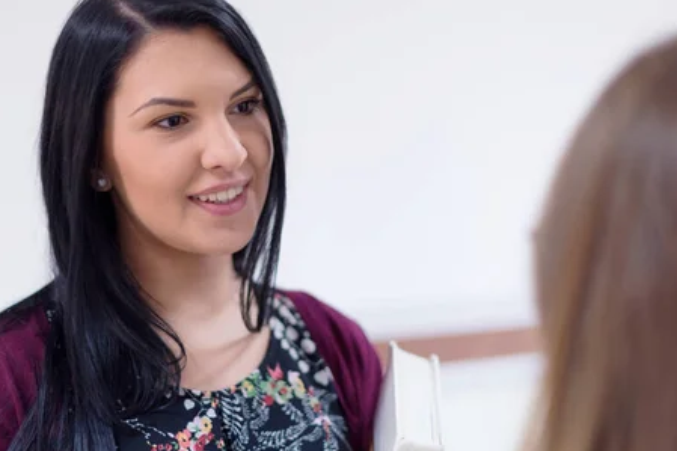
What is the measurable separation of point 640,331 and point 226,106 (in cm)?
54

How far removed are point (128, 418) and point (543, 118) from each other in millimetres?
1088

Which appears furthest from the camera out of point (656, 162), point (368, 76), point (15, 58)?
point (368, 76)

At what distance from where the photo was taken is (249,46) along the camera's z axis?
948mm

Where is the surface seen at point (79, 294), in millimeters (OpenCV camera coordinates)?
(-262, 70, 938)

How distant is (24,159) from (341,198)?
0.52 meters

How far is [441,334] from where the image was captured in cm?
172

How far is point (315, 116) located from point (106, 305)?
0.68m

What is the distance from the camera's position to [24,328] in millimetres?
929

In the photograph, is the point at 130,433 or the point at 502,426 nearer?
the point at 130,433

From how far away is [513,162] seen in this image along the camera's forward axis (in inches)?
68.5

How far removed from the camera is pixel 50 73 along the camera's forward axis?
3.08 feet

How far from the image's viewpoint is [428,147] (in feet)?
5.42

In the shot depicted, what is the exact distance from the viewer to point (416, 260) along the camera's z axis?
5.50ft

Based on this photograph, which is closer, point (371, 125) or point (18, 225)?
point (18, 225)

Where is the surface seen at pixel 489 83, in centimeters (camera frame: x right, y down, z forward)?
(27, -25, 169)

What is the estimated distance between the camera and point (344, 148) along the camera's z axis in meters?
1.57

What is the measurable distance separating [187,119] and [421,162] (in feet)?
2.58

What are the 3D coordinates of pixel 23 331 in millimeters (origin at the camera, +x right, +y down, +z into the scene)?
(-314, 105, 924)

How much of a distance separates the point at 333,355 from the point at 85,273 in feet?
1.01

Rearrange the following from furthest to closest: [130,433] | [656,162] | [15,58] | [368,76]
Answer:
[368,76]
[15,58]
[130,433]
[656,162]

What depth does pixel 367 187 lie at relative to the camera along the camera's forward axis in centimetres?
160

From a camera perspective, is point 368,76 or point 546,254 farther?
point 368,76
